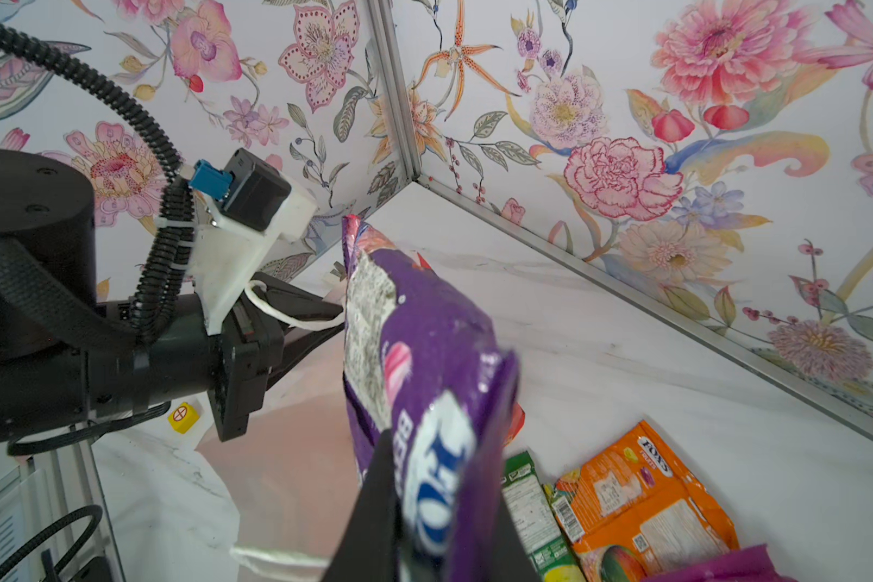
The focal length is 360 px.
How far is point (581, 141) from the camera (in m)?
0.53
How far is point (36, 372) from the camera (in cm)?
15.6
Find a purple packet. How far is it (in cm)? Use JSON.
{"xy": [448, 419], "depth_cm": 5.8}
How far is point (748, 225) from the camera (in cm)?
44.3
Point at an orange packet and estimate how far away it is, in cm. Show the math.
Pixel: (644, 521)
Opposite edges: (580, 561), (698, 480)
Span in pixels = √((698 − 580)² + (561 − 480)²) = 143 px
Physical span ≈ 15.6 cm
Depth = focal length × physical span ÷ span in pixels = 360 × 15.6 ÷ 143 = 39.3 cm
